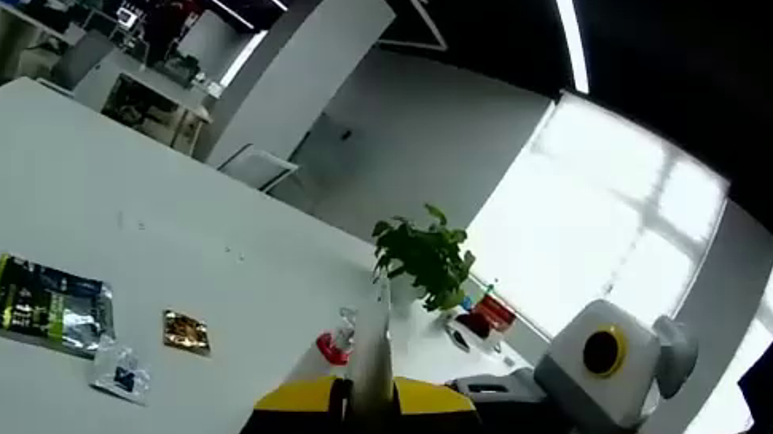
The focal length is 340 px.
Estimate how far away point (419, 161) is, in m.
3.124
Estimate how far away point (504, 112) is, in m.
2.796
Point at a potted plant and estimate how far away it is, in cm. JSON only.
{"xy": [424, 254], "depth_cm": 104.6}
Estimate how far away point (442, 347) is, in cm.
101.6
